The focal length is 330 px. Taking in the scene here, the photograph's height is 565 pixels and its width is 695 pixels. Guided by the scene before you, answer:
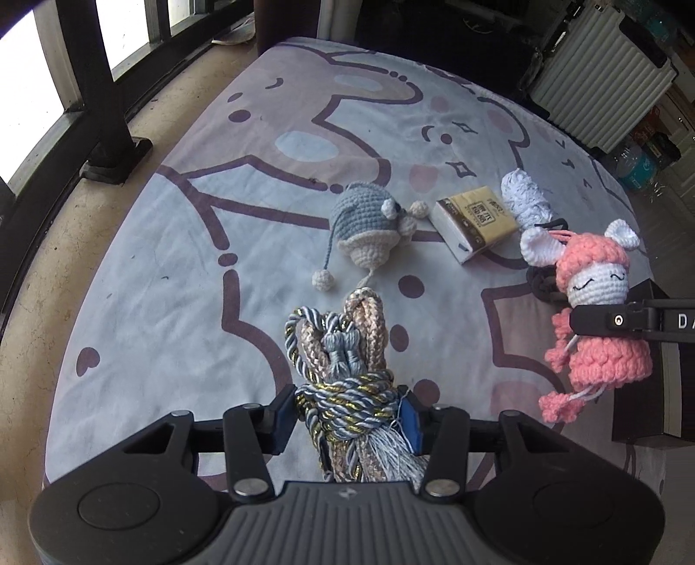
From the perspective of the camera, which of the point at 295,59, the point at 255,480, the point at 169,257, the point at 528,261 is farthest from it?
the point at 295,59

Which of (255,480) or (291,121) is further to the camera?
(291,121)

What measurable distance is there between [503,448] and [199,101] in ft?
1.782

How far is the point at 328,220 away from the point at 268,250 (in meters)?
0.057

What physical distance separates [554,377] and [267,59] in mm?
549

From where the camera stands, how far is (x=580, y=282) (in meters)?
0.162

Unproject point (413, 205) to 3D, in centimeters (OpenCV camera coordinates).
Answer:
(6.0, -9.9, 27.4)

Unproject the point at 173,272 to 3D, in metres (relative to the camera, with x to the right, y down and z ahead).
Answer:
(-0.135, -0.034, 0.225)

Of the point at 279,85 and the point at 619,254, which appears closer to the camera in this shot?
the point at 619,254

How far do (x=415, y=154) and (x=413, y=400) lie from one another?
0.285 m

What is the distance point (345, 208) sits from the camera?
0.215 metres

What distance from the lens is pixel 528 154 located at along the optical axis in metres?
0.373

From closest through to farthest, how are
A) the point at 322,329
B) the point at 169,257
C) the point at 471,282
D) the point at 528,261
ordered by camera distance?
1. the point at 322,329
2. the point at 528,261
3. the point at 169,257
4. the point at 471,282

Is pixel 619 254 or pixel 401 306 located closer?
pixel 619 254

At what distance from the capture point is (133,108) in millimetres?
343

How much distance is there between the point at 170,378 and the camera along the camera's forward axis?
19.9 centimetres

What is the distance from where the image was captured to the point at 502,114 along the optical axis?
15.53 inches

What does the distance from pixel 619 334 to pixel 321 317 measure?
167mm

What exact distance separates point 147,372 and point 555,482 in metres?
0.236

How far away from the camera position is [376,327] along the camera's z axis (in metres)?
0.142

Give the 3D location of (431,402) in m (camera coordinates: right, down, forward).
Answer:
(0.062, 0.062, 0.224)

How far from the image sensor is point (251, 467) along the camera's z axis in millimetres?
67

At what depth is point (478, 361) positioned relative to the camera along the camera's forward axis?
24.1cm
